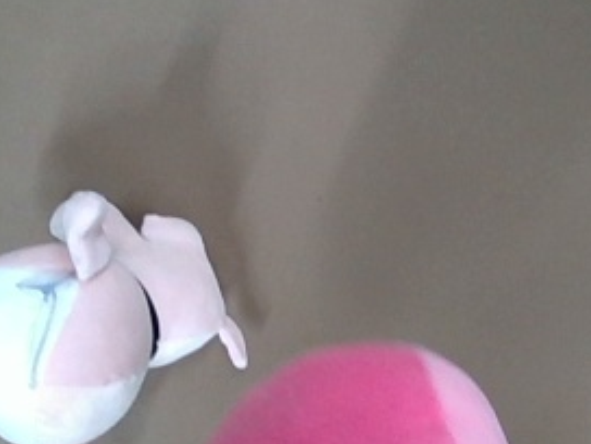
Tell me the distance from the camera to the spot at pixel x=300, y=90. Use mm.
536 mm.
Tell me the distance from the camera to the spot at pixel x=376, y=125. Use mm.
544 mm.
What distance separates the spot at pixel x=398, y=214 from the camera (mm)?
561 mm.
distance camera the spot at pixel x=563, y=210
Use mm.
567 mm.
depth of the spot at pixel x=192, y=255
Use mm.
527 mm.
